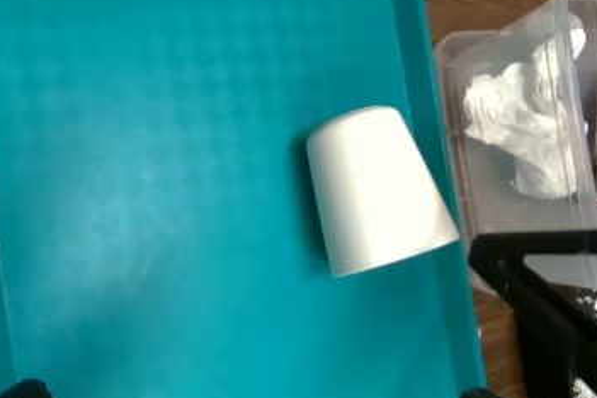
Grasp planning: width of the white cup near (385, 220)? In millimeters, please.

64 mm

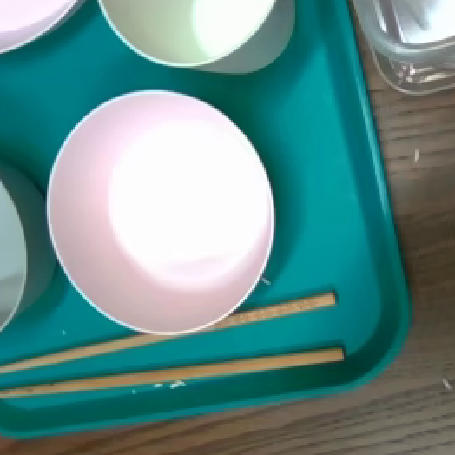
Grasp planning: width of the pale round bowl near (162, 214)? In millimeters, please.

117 mm

